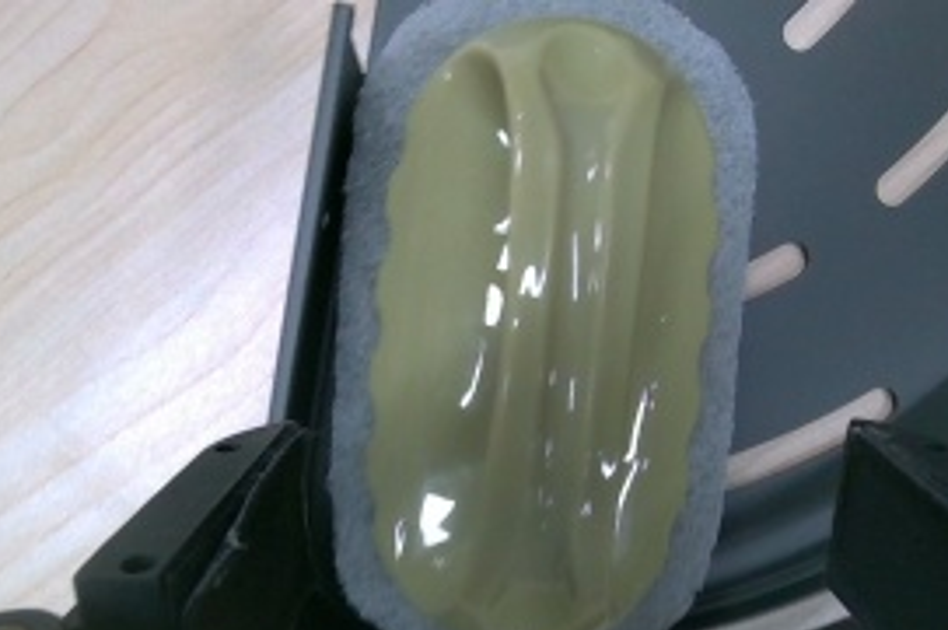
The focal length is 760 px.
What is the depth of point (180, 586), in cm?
6.7
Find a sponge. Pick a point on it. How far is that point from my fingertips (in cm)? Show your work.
Where the fingertips would meet: pixel (565, 463), depth: about 11.2 cm
Sponge: pixel (550, 173), depth: about 12.2 cm
Forward = object depth - fingertip depth = 12.2 - 11.2 = 1.0 cm
Right of the fingertips: about -0.1 cm
Down from the fingertips: about -4.6 cm
Straight-line distance = sqrt(forward^2 + right^2 + down^2) = sqrt(1.0^2 + (-0.1)^2 + (-4.6)^2) = 4.7 cm
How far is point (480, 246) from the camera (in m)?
0.13
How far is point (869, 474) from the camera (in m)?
0.09
